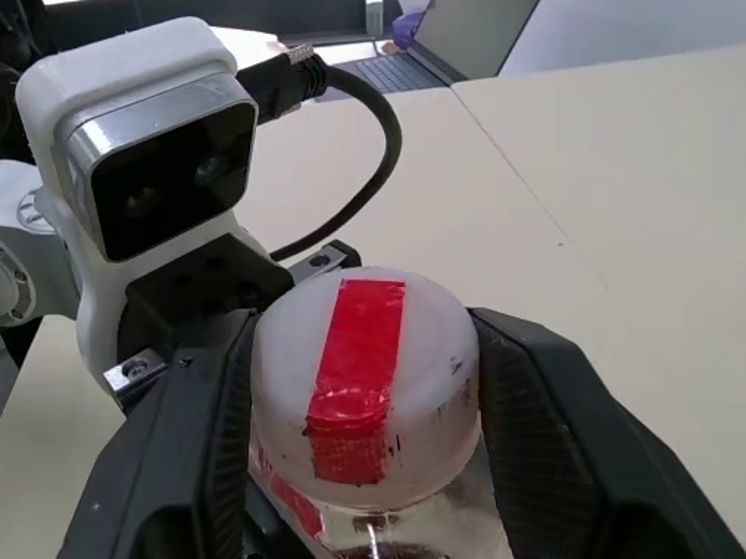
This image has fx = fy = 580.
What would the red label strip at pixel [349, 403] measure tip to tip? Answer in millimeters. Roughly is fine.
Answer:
34 millimeters
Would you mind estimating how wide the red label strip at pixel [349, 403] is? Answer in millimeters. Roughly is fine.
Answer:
11 millimeters
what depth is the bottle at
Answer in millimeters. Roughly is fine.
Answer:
85 millimeters
